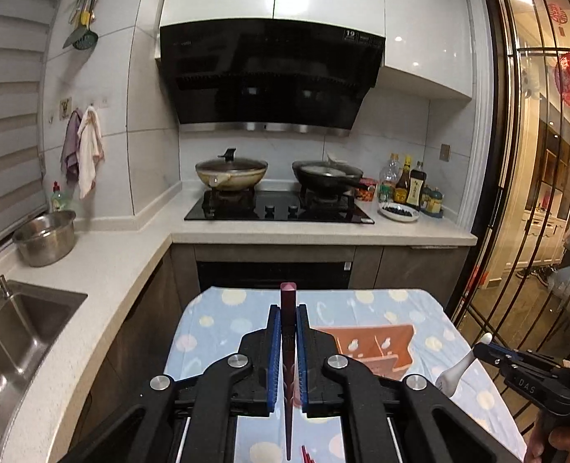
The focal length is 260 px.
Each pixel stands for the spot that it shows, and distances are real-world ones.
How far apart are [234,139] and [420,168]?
97.7cm

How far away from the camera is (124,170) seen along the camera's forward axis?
0.731 m

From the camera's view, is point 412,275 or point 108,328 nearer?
point 108,328

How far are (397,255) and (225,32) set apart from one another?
3.658ft

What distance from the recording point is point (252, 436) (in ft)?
0.965

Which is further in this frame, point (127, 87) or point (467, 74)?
point (467, 74)

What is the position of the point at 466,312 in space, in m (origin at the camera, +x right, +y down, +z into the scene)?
(0.967, 0.418, 1.046)

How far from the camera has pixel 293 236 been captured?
87.4 cm

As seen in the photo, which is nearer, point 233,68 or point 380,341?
point 380,341

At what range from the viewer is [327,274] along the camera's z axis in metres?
0.970

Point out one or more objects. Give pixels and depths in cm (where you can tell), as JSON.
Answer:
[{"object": "dark red chopstick", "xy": [288, 349], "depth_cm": 11.6}, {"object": "sink", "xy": [18, 332]}, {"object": "steel bowl", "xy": [46, 236]}]

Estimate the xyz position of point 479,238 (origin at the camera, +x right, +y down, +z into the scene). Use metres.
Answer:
(0.957, 0.022, 0.988)

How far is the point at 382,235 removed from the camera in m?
0.904

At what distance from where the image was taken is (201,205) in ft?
3.514

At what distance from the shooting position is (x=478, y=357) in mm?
189

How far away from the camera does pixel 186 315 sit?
1.774 feet

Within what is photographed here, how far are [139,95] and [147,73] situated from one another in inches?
4.40

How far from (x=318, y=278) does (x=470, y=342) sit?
37.15 inches
